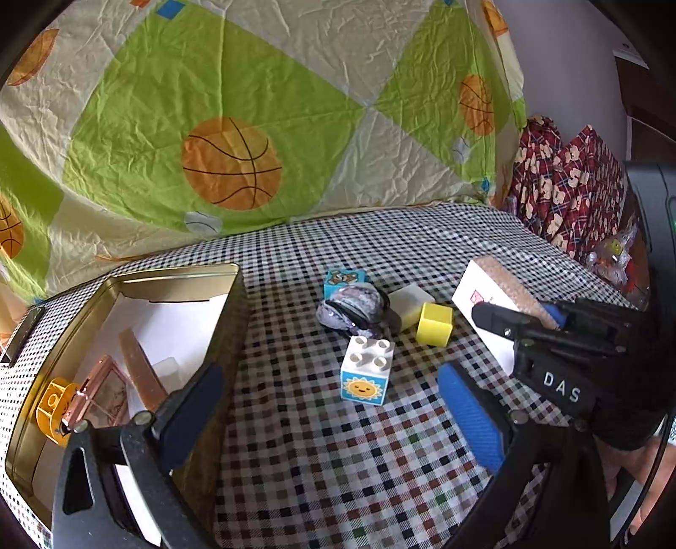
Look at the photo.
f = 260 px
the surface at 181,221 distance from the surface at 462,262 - 447 mm
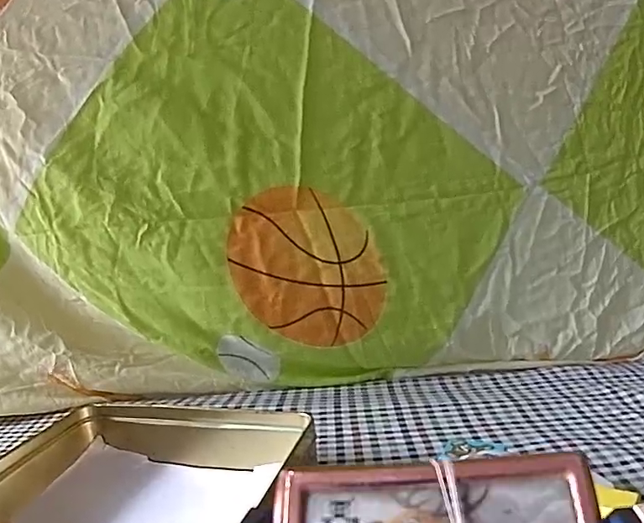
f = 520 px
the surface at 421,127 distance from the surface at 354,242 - 134 mm
